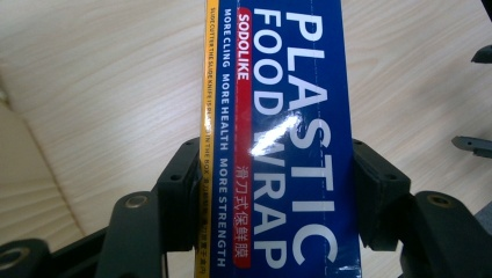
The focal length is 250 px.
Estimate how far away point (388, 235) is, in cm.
7.5
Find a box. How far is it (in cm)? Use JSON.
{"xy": [279, 228], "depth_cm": 8.2}
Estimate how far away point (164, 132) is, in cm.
25.7
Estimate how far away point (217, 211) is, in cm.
8.2
